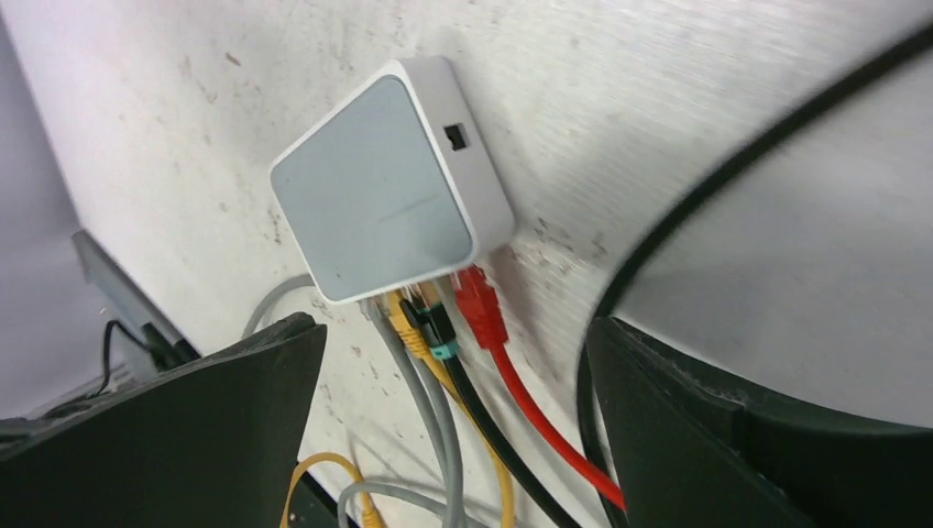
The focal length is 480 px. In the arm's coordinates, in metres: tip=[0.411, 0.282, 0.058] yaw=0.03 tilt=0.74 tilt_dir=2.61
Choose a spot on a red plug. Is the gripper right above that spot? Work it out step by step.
Red plug: pixel (478, 301)
Where the gripper would land: (521, 270)
Gap right in the image ≈ -0.007 m
Gap up in the image ≈ -0.008 m
Image right, in the arm's axes = (cos(yaw), sin(yaw)) = (cos(0.03), sin(0.03)) = (1.000, 0.030)
Image up, in the arm's axes = (-sin(yaw), cos(yaw)) = (-0.030, 1.000)
Move = gap right × image right + gap up × image up = -0.007 × (1.000, 0.030) + (-0.008) × (-0.030, 1.000) = (-0.007, -0.008) m
Target = tip + move = (0.411, 0.282) + (-0.007, -0.008) = (0.404, 0.274) m
Distance to move = √((-0.007)² + (-0.008)²) = 0.011 m
Lined up (within 0.02 m)? 0.011 < 0.02, so yes
